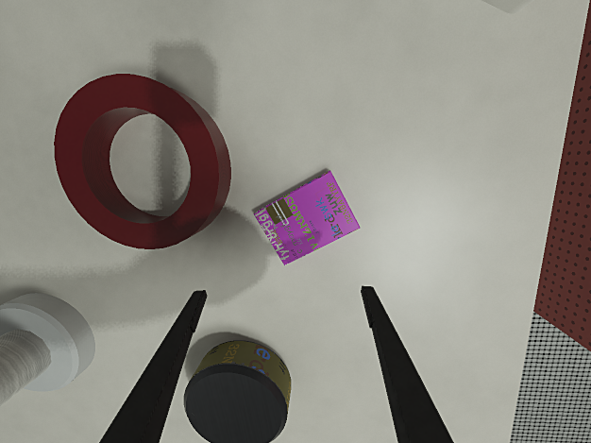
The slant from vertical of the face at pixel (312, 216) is 90 deg.
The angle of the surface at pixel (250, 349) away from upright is 0 deg.
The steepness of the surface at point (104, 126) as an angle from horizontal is 90 deg.
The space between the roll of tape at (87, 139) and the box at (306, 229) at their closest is 1.0 in.
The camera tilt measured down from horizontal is 76 deg.
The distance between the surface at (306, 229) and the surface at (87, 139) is 6.3 in.
